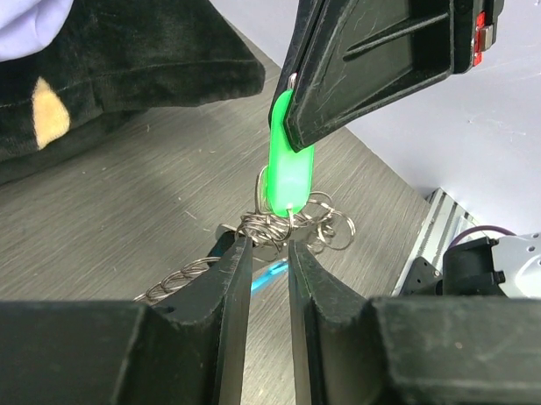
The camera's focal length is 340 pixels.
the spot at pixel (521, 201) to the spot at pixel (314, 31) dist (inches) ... 26.4
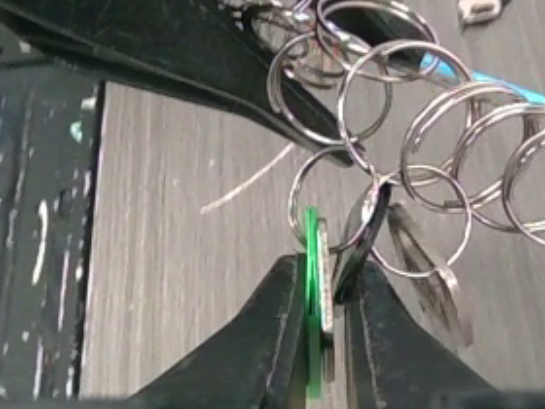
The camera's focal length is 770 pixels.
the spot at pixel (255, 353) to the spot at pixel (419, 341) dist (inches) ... 0.8
